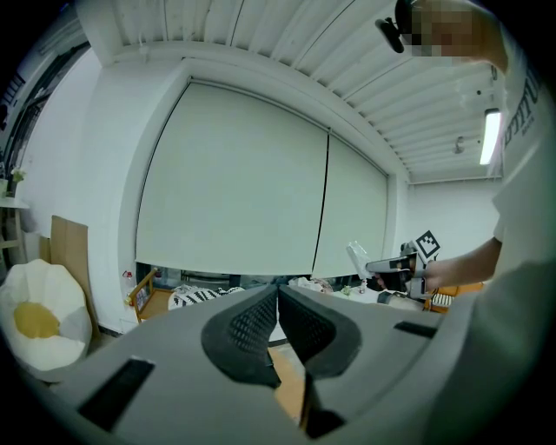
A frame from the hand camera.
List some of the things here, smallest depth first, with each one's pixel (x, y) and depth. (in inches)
- black and white blanket: [184, 295]; 25.4 in
- white roller blind: [234, 184]; 43.4 in
- white roller blind: [355, 204]; 70.8 in

